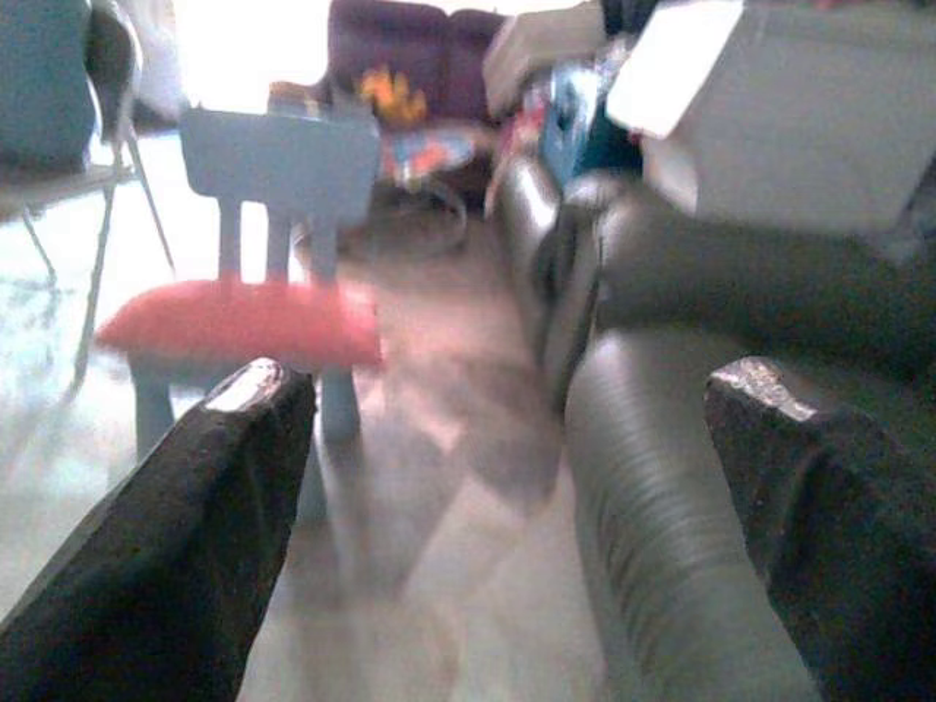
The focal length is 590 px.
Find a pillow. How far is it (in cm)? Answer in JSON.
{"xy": [307, 325], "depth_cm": 94.4}
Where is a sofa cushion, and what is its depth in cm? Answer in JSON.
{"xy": [834, 497], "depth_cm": 7.0}
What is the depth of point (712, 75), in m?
0.790
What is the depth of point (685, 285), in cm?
85.3
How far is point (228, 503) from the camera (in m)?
0.067
